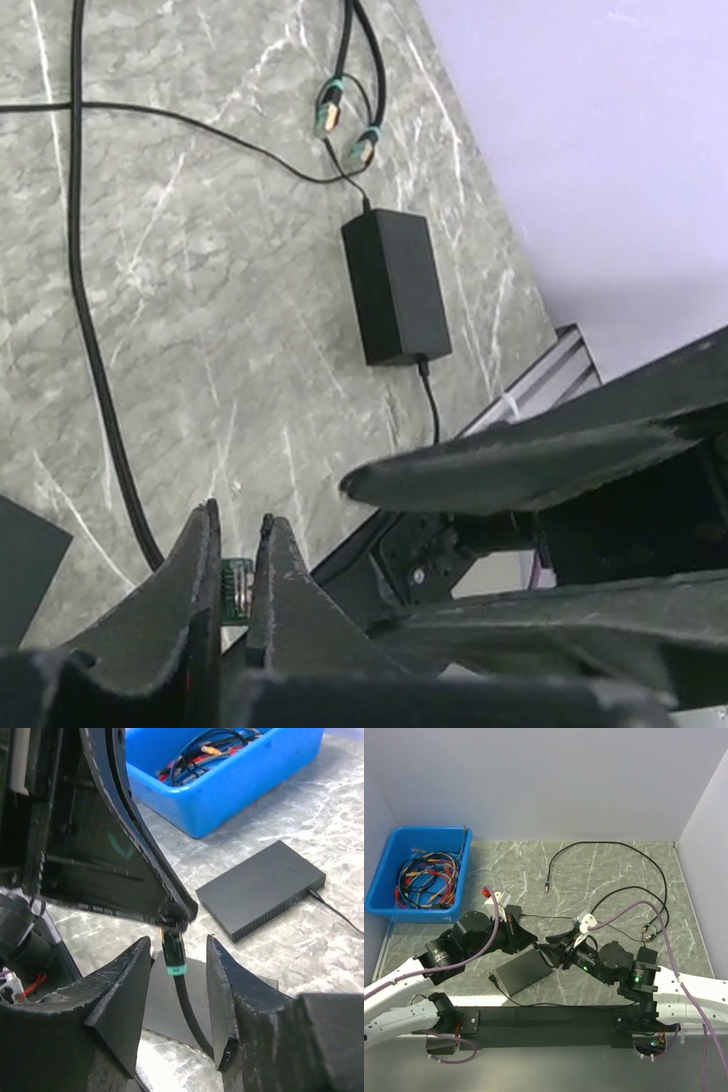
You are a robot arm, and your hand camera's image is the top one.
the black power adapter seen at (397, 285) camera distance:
499 mm
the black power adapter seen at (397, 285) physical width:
63 mm
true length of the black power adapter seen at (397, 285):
107 mm
